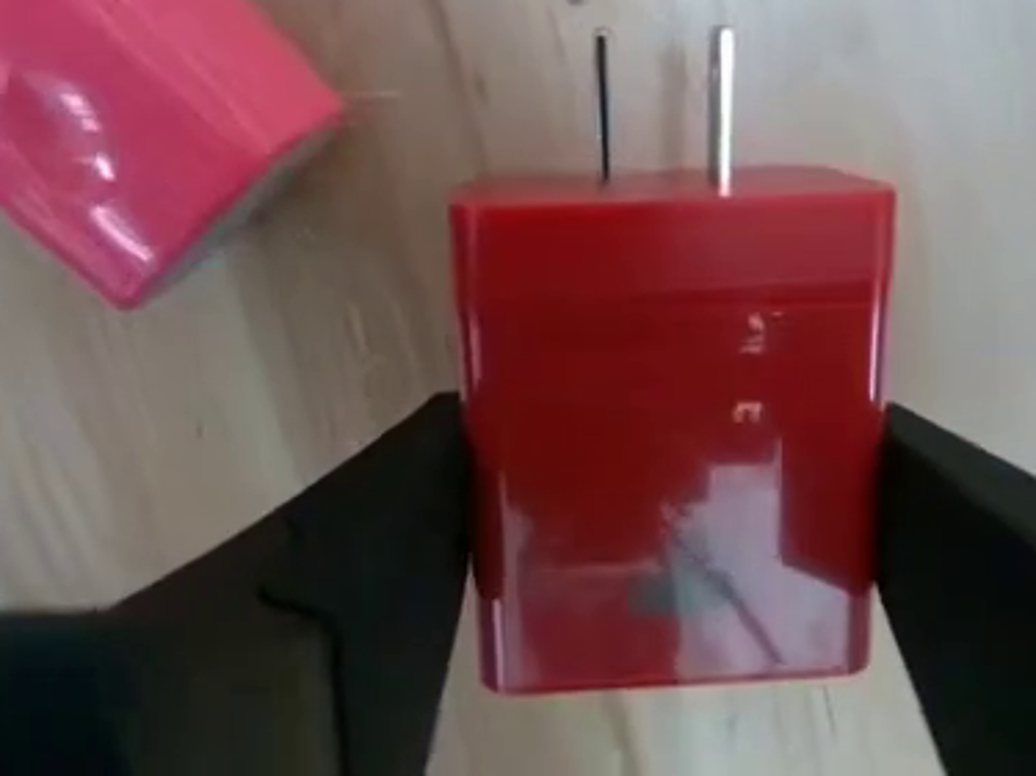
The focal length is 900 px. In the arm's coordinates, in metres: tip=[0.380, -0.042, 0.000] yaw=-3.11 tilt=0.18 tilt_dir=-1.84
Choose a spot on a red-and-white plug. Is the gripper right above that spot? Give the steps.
Red-and-white plug: at (73, 70)
Spot straight below the gripper: (672, 435)
Gap right in the picture ≈ -0.058 m
Gap up in the picture ≈ 0.043 m
Picture right, in the arm's axes = (cos(yaw), sin(yaw)) = (cos(-3.11), sin(-3.11)) = (-1.000, -0.032)
Picture up, in the arm's axes = (-sin(yaw), cos(yaw)) = (0.032, -1.000)
Move = gap right * picture right + gap up * picture up = -0.058 * (-1.000, -0.032) + 0.043 * (0.032, -1.000) = (0.059, -0.041) m
Target = tip + move = (0.380, -0.042) + (0.059, -0.041) = (0.439, -0.083) m
Distance to move = sqrt(0.059^2 + (-0.041)^2) = 0.072 m
Lined up (within 0.02 m)? 0.072 >= 0.02, so no
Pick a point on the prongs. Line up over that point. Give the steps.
Prongs: at (722, 114)
Spot straight below the gripper: (672, 435)
Gap right in the picture ≈ 0.007 m
Gap up in the picture ≈ 0.039 m
Picture right, in the arm's axes = (cos(yaw), sin(yaw)) = (cos(-3.11), sin(-3.11)) = (-1.000, -0.032)
Picture up, in the arm's axes = (-sin(yaw), cos(yaw)) = (0.032, -1.000)
Move = gap right * picture right + gap up * picture up = 0.007 * (-1.000, -0.032) + 0.039 * (0.032, -1.000) = (-0.006, -0.039) m
Target = tip + move = (0.380, -0.042) + (-0.006, -0.039) = (0.374, -0.081) m
Distance to move = sqrt((-0.006)^2 + (-0.039)^2) = 0.039 m
Lined up before the move (within 0.02 m)? 0.039 >= 0.02, so no
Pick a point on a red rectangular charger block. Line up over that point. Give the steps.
Red rectangular charger block: at (672, 404)
Spot straight below the gripper: (672, 435)
Gap right in the picture ≈ -0.003 m
Gap up in the picture ≈ 0.010 m
Picture right, in the arm's axes = (cos(yaw), sin(yaw)) = (cos(-3.11), sin(-3.11)) = (-1.000, -0.032)
Picture up, in the arm's axes = (-sin(yaw), cos(yaw)) = (0.032, -1.000)
Move = gap right * picture right + gap up * picture up = -0.003 * (-1.000, -0.032) + 0.010 * (0.032, -1.000) = (0.003, -0.010) m
Target = tip + move = (0.380, -0.042) + (0.003, -0.010) = (0.383, -0.052) m
Distance to move = sqrt(0.003^2 + (-0.010)^2) = 0.010 m
Lined up before the move (within 0.02 m)? 0.010 < 0.02, so yes
